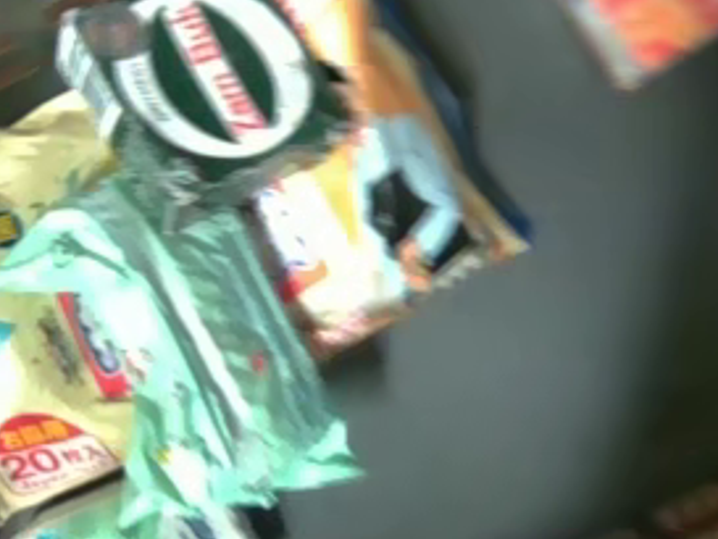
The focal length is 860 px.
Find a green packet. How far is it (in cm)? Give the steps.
Position in the image: (238, 437)
Opposite edges: (85, 196), (240, 506)
Apparent span = √((240 − 85)² + (506 − 196)²) = 347 px
True span ≈ 9.6 cm
Distance = focal length × true span / apparent span = 860 × 9.6 / 347 = 23.8 cm
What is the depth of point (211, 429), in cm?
23.1
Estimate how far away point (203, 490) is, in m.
0.231
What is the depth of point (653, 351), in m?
0.303
